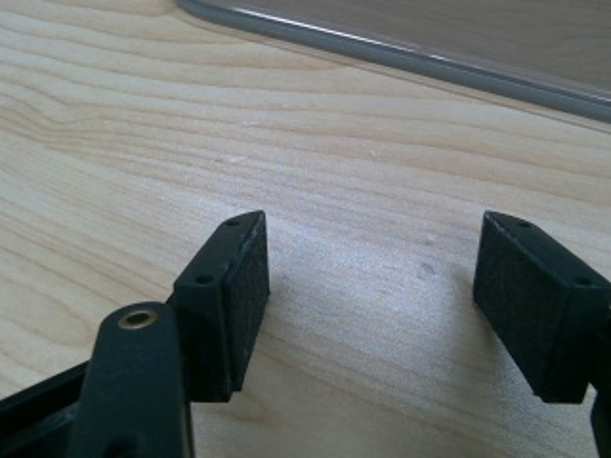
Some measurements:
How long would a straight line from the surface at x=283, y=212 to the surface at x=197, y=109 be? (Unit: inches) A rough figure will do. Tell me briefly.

Best guess: 2 inches.

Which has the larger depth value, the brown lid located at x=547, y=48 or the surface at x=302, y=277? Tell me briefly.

The brown lid located at x=547, y=48 sits farther back.

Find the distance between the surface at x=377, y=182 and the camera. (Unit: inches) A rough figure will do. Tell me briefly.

The depth is 5 inches.

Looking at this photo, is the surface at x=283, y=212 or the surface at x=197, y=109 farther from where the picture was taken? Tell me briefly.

That would be the surface at x=197, y=109.

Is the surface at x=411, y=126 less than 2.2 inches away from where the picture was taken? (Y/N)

N

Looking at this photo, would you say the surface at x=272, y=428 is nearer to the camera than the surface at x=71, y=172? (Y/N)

Y

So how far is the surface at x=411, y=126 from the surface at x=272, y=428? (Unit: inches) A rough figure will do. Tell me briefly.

They're about 4 inches apart.

